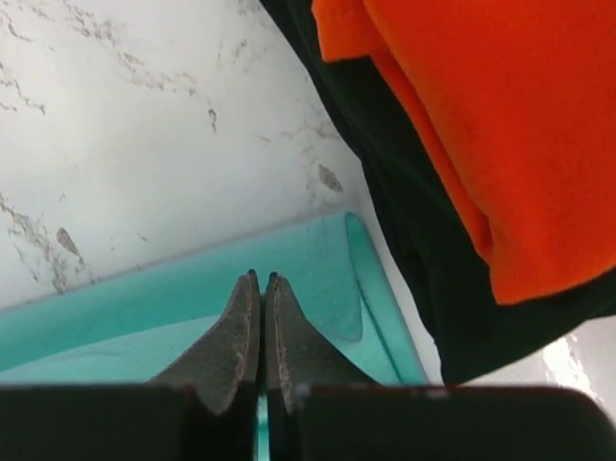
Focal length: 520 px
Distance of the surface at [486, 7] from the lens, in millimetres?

Maybe 120 mm.

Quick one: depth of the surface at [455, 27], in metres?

That's 0.122 m.

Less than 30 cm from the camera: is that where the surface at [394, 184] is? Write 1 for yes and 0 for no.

1

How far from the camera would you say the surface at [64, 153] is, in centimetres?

Somewhere near 23.1 cm.

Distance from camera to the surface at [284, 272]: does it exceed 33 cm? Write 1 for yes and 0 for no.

0

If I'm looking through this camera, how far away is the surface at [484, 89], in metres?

Its depth is about 0.122 m.

